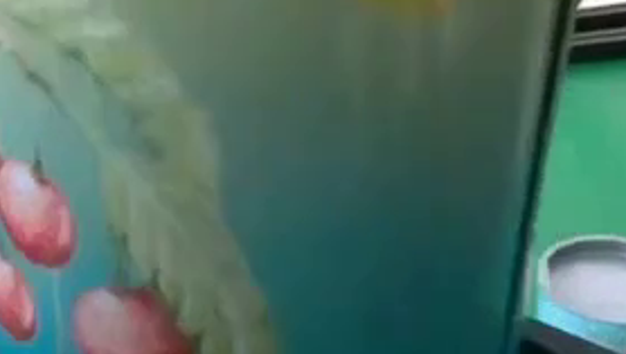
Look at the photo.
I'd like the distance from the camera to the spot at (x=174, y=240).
roughly 6.7 centimeters
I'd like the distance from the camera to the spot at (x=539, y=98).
roughly 7.6 centimeters
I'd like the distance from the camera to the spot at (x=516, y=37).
roughly 7.0 centimeters
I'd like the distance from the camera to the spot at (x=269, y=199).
roughly 6.6 centimeters
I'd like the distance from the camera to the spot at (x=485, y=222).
roughly 7.5 centimeters
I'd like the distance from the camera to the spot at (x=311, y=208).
roughly 6.6 centimeters
